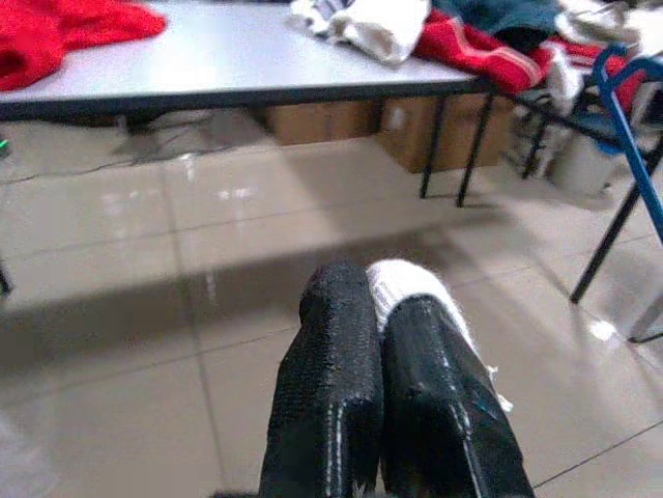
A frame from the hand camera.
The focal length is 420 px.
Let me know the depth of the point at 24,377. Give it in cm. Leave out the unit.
88.8
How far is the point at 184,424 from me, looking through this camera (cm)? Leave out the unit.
84.8
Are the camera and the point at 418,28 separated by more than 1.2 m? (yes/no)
no
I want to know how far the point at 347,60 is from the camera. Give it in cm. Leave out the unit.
57.8
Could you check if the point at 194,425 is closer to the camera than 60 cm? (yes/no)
no
